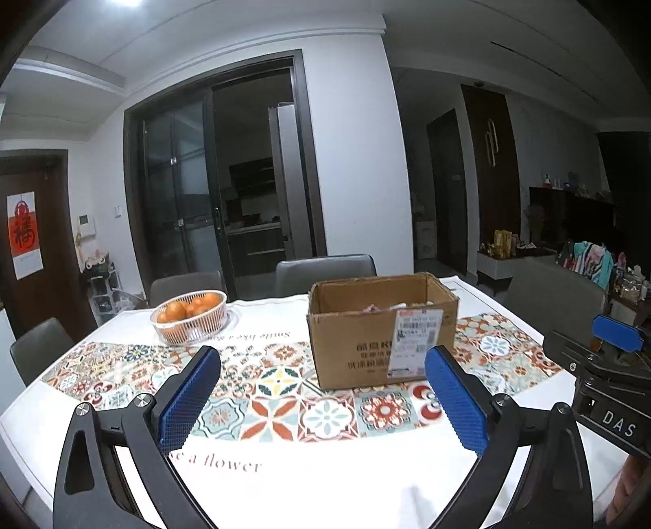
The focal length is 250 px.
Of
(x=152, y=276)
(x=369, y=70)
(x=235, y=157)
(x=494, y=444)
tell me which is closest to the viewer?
(x=494, y=444)

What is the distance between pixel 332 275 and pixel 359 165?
3.060 feet

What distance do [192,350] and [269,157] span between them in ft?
11.19

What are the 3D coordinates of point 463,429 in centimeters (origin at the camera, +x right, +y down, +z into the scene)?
(5.3, 5.7, 7.0)

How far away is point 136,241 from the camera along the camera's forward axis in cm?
161.0

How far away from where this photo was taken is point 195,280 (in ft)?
2.94

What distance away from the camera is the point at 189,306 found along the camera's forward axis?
0.69 m

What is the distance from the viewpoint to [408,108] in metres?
2.80

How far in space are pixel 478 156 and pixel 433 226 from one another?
1481 mm

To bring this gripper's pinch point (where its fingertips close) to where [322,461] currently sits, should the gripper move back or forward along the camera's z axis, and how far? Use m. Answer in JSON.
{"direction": "forward", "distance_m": 0.132}

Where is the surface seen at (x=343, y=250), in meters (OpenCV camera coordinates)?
(0.139, -0.173, 1.628)

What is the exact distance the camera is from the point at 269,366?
0.48m

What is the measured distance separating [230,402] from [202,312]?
0.34 m

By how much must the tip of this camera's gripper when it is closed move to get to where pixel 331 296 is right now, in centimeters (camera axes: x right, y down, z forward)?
(1.9, 0.3, 36.1)

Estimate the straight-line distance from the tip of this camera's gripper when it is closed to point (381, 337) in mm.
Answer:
248

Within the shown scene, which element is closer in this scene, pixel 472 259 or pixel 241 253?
pixel 472 259

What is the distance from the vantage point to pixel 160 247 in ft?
5.71

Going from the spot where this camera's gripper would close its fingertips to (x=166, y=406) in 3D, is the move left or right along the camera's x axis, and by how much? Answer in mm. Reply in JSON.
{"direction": "left", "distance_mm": 55}

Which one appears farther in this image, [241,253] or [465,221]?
[241,253]

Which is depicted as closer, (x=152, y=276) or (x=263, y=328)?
(x=263, y=328)

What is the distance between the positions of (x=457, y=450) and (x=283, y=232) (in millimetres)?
1791

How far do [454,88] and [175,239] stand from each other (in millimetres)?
3248

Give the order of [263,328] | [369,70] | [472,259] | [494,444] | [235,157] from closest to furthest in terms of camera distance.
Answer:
[494,444] < [263,328] < [369,70] < [472,259] < [235,157]

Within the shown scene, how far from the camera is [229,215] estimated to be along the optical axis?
3.69 meters

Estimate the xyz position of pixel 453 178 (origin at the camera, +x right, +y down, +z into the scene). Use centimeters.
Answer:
(167.4, -126.1, 271.5)

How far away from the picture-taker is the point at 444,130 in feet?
8.31

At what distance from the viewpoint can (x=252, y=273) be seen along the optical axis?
3.61 m
